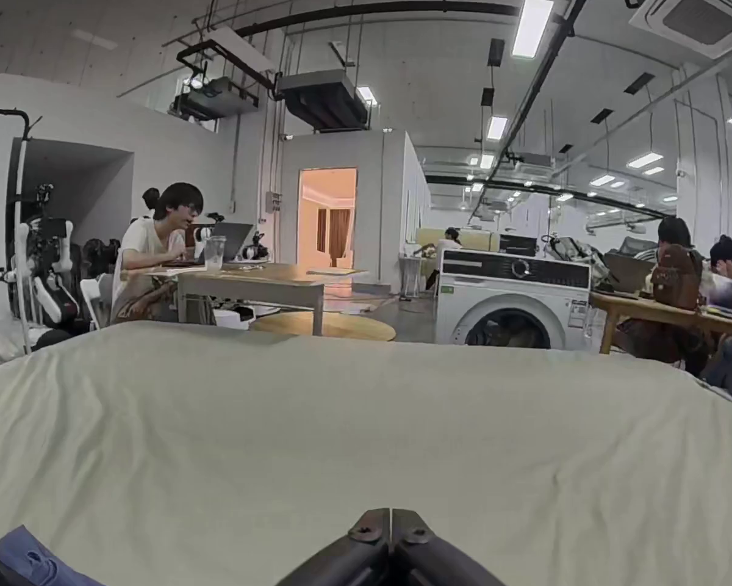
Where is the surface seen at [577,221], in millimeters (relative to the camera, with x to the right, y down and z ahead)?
(4743, -1824, 6952)

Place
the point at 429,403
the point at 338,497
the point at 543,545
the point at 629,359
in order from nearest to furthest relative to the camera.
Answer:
the point at 543,545 → the point at 338,497 → the point at 429,403 → the point at 629,359

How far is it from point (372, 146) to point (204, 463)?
254.24 inches

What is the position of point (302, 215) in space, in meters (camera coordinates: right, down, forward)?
(-1.248, -1.538, 6.735)

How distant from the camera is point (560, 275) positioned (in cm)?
116.7

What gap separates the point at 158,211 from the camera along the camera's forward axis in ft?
5.195

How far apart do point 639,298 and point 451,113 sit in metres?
7.571

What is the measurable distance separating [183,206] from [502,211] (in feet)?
23.509

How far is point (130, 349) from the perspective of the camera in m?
0.796

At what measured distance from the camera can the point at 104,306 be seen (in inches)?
67.71

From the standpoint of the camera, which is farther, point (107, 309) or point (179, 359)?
point (107, 309)

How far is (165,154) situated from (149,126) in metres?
0.530

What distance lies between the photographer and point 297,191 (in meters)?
6.468

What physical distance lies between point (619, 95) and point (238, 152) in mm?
8098

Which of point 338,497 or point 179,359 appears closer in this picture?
point 338,497

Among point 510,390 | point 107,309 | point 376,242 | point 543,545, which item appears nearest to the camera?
point 543,545

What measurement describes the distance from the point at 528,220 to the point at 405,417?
25.792 ft

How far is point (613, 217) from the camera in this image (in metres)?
6.635

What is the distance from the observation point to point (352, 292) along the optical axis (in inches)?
246.17

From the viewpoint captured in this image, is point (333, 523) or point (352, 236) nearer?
point (333, 523)

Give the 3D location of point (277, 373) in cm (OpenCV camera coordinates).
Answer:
(-18.4, 16.1, 68.5)

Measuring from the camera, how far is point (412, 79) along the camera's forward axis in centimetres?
699.8

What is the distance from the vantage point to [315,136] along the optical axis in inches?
249.01
